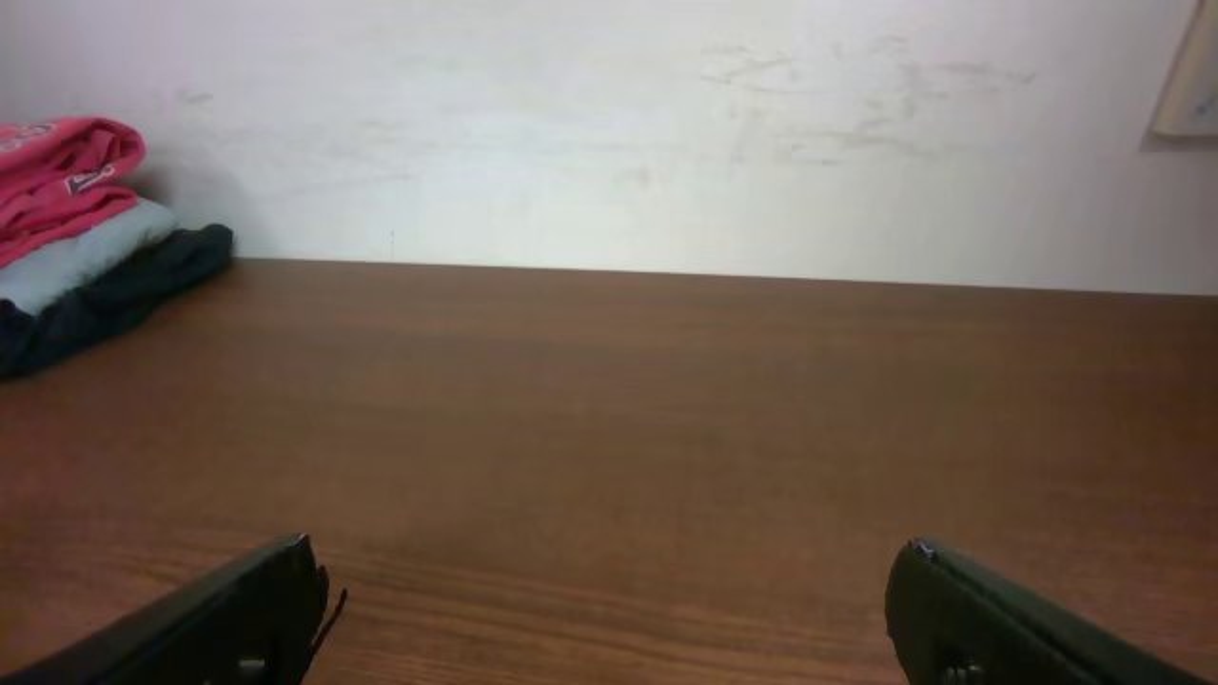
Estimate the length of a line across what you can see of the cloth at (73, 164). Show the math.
Actual span ≈ 10.3 cm
Edges: (73, 118), (73, 234)
Span in pixels = 234 − 118 = 116 px
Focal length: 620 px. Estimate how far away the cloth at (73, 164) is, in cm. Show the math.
Distance = focal length × actual span / span in pixels = 620 × 10.3 / 116 = 55.1 cm
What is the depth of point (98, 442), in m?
0.405
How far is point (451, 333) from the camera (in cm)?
52.2
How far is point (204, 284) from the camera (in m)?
0.631
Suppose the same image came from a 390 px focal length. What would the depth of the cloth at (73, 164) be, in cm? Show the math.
Distance = focal length × actual span / span in pixels = 390 × 10.3 / 116 = 34.6 cm
